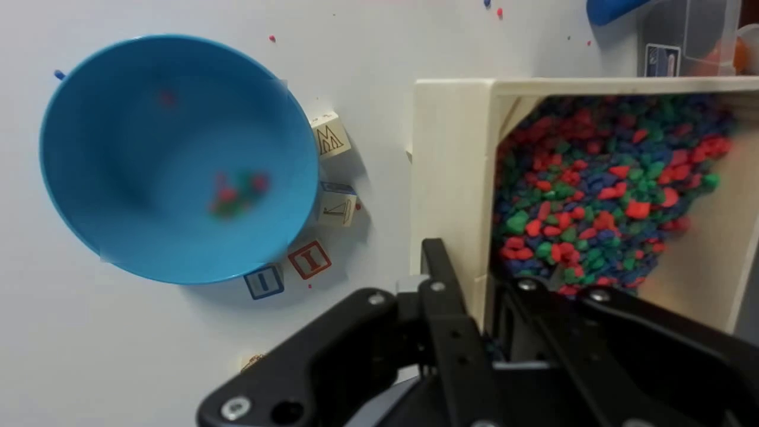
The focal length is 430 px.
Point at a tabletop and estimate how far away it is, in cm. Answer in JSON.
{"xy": [89, 356], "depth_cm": 40.2}
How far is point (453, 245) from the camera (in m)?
0.158
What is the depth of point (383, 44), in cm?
36.1
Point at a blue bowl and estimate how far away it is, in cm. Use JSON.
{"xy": [125, 142], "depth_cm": 33.6}
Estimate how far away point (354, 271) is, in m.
0.433
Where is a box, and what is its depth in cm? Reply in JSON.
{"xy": [452, 142], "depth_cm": 15.2}
